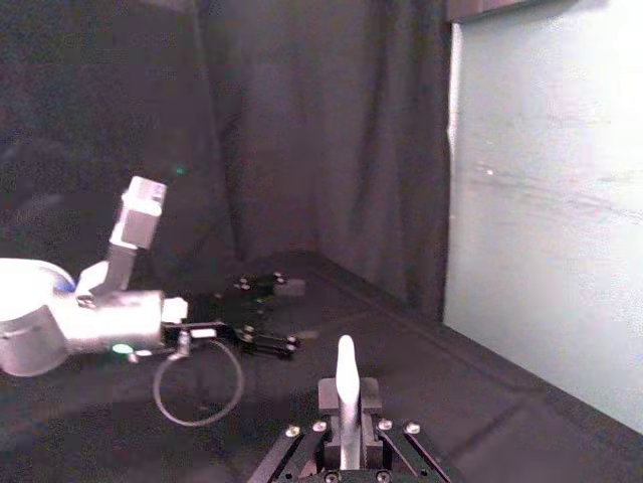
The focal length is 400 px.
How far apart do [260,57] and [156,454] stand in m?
0.678

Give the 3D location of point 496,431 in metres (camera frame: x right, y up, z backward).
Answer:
(0.178, -0.191, -0.397)

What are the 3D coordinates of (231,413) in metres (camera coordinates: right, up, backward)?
(-0.099, -0.189, -0.437)

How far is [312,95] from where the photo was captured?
81.2 cm

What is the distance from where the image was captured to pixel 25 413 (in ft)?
1.475

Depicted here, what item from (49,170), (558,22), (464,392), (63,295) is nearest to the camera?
(63,295)

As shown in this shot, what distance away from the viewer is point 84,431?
42.0 centimetres

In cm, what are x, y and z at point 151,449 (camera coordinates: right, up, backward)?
(-17.0, -20.8, -39.4)

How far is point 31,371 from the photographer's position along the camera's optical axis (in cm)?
36.0

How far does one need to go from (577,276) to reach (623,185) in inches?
6.85

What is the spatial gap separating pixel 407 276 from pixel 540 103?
18.04 inches

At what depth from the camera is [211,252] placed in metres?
0.856

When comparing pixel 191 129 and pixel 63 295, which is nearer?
pixel 63 295

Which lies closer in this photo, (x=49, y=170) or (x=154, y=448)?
(x=154, y=448)

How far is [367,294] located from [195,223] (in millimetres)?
386

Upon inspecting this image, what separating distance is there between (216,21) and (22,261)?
54.2 cm

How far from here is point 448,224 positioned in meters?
0.903

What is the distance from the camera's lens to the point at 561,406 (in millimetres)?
421

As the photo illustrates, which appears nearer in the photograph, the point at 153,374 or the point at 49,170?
the point at 153,374

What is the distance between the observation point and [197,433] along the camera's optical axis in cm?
41.0

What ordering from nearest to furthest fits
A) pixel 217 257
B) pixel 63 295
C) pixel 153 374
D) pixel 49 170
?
1. pixel 63 295
2. pixel 153 374
3. pixel 49 170
4. pixel 217 257

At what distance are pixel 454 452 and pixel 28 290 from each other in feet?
1.383

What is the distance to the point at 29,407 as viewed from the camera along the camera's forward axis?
1.504 ft
